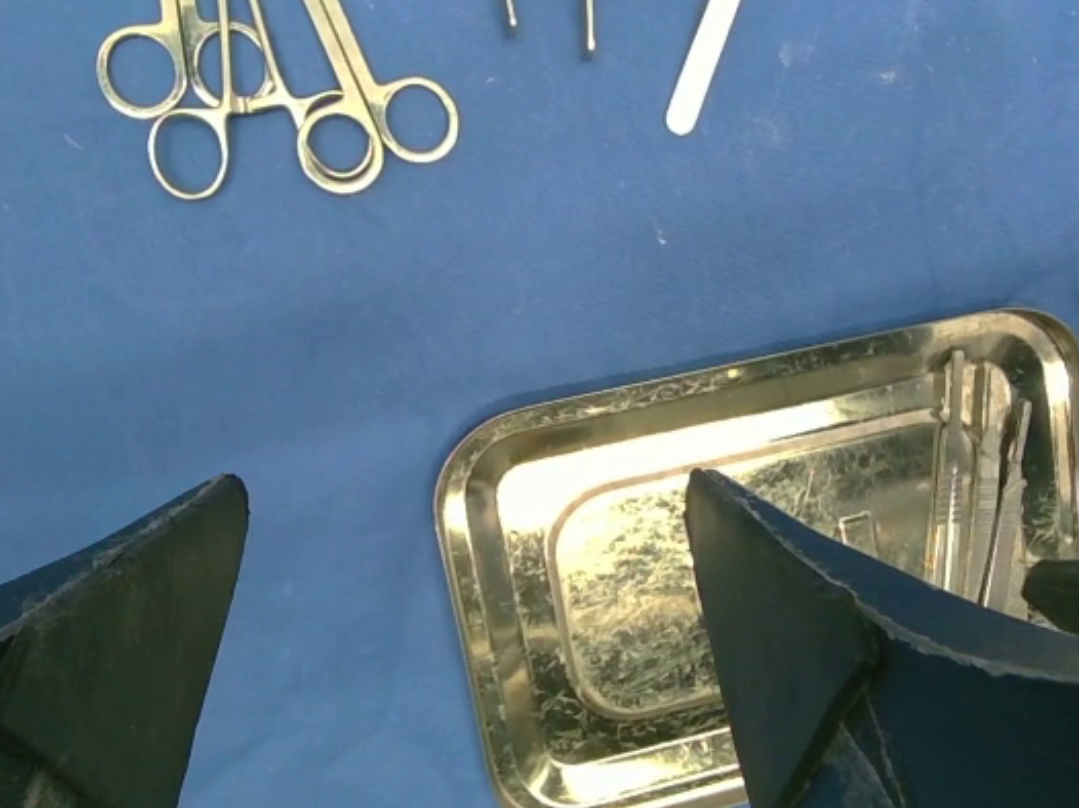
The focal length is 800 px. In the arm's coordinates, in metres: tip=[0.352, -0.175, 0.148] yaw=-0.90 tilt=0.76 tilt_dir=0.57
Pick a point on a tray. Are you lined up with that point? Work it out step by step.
Tray: at (561, 499)
Where the gripper would land if it went straight down: (446, 389)
Offset right in the picture ≈ 0.040 m
Offset up in the picture ≈ -0.040 m
Picture right, in the arm's axes = (cos(yaw), sin(yaw)) = (cos(-0.90), sin(-0.90)) = (0.622, -0.783)
Picture up, in the arm's axes = (-sin(yaw), cos(yaw)) = (0.783, 0.622)
Move = offset right * picture right + offset up * picture up = 0.040 * (0.622, -0.783) + (-0.040) * (0.783, 0.622) = (-0.006, -0.056) m
Goal = tip + move = (0.352, -0.175) + (-0.006, -0.056) = (0.346, -0.231) m
Length of the move = sqrt((-0.006)^2 + (-0.056)^2) = 0.056 m
Lined up (within 0.02 m)? 0.056 >= 0.02, so no
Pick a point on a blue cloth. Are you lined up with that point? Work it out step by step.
Blue cloth: at (924, 140)
Where the gripper would land if it went straight down: (446, 389)
Offset right in the picture ≈ 0.170 m
Offset up in the picture ≈ 0.087 m
Picture right, in the arm's axes = (cos(yaw), sin(yaw)) = (cos(-0.90), sin(-0.90)) = (0.622, -0.783)
Picture up, in the arm's axes = (-sin(yaw), cos(yaw)) = (0.783, 0.622)
Move = offset right * picture right + offset up * picture up = 0.170 * (0.622, -0.783) + 0.087 * (0.783, 0.622) = (0.174, -0.079) m
Goal = tip + move = (0.352, -0.175) + (0.174, -0.079) = (0.526, -0.254) m
Length of the move = sqrt(0.174^2 + (-0.079)^2) = 0.191 m
Lined up (within 0.02 m)? 0.191 >= 0.02, so no
